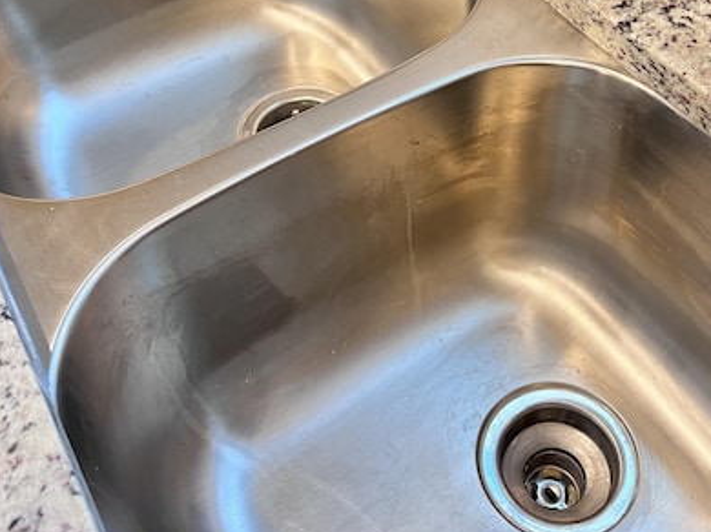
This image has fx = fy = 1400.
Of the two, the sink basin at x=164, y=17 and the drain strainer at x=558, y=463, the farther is the sink basin.
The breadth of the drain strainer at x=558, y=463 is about 0.110 m.
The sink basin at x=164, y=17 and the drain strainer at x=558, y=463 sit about 0.460 m from each other.
